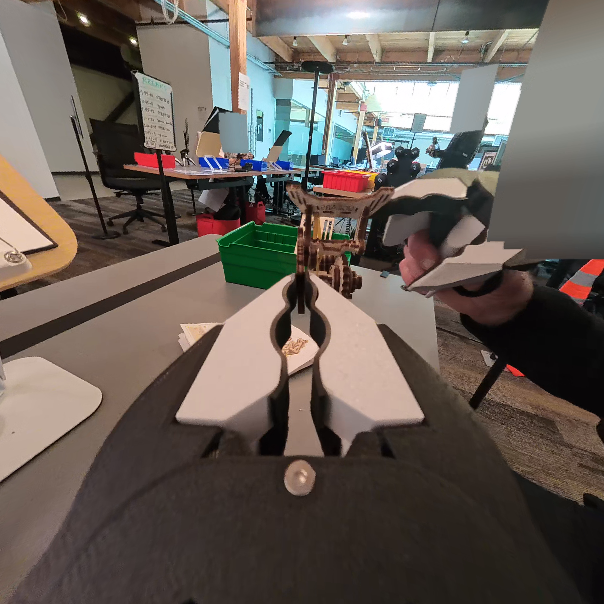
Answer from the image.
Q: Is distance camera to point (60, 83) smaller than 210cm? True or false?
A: false
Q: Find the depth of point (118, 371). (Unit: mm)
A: about 346mm
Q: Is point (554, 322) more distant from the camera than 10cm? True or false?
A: true
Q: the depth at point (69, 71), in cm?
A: about 475.3cm
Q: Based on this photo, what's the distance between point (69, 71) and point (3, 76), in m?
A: about 2.618m
